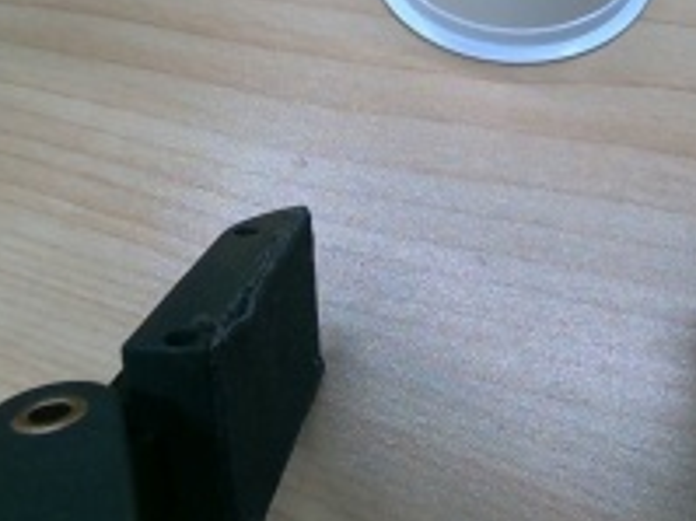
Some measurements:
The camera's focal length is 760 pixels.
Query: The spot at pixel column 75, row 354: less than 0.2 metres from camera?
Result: yes
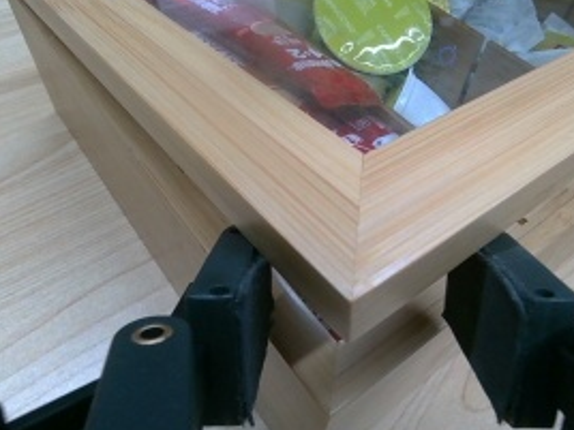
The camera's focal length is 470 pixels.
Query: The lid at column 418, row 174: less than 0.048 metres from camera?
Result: no
